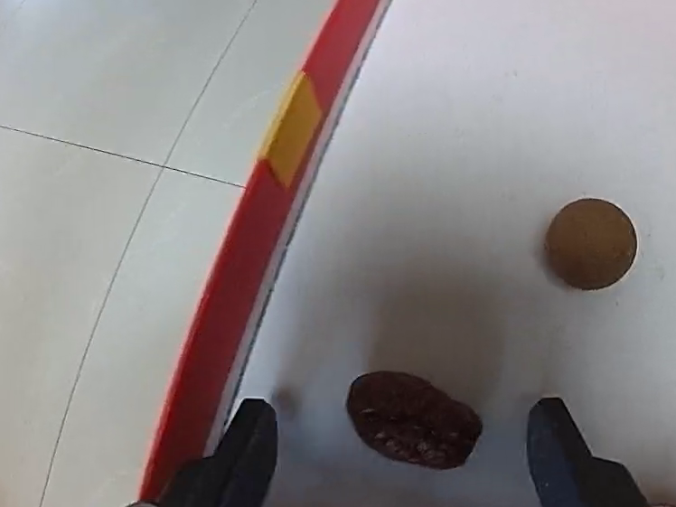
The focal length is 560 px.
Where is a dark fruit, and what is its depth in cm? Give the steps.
Pixel: (415, 420)
Edges: (349, 390), (472, 452)
Span in pixels = sqrt((472 - 349)^2 + (452 - 390)^2) = 138 px
Real span: about 3.0 cm
Depth = focal length * real span / span in pixels = 560 * 3.0 / 138 = 12.2 cm
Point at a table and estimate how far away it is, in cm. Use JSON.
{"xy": [586, 57], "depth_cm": 15.8}
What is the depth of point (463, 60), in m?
0.16
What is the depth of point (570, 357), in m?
0.13
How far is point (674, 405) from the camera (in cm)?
12.6
